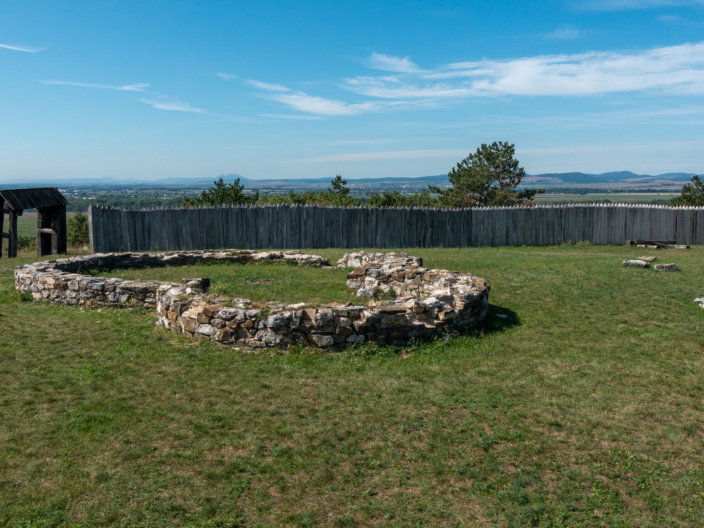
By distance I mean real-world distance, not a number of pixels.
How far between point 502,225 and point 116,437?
20.8m

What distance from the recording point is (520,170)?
38.6 m

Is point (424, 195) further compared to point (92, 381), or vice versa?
point (424, 195)

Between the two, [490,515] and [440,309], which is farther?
[440,309]

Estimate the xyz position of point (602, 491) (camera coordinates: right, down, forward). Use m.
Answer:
(2.23, 2.03, 4.79)

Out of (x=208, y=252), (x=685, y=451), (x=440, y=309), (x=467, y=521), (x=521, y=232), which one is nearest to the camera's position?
(x=467, y=521)

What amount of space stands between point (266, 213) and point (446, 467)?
1743 cm

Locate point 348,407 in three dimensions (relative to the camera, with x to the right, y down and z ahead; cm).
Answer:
(-5, 172, 635)

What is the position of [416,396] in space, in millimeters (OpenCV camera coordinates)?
(810, 1657, 6675)

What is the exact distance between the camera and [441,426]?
591 centimetres

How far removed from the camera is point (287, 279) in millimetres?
13556

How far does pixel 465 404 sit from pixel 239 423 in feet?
8.82

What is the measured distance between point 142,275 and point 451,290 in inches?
339

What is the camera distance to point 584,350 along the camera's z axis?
8.38m

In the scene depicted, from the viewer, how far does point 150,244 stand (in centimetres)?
2056

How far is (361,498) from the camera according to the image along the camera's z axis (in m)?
4.68

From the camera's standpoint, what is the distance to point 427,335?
8.56m

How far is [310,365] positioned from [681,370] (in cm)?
521

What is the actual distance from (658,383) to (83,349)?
8.26 metres

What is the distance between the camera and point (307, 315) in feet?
26.2

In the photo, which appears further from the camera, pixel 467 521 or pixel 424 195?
pixel 424 195

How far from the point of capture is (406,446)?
18.1ft

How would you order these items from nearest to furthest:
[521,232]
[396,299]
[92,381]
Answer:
[92,381], [396,299], [521,232]
